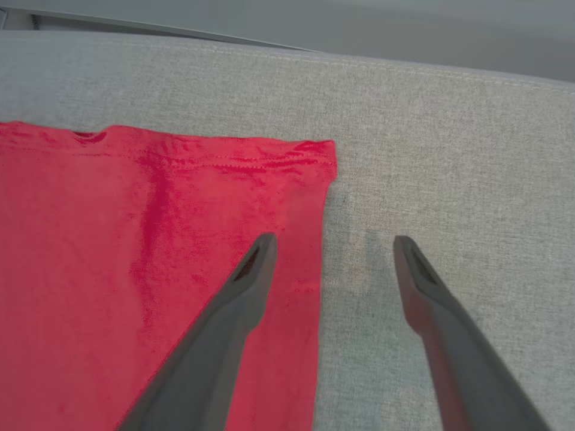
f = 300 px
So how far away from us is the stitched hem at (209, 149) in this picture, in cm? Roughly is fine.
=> 17 centimeters
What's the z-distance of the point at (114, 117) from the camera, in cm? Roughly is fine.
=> 19 centimeters
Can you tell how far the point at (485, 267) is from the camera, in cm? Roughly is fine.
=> 15 centimeters
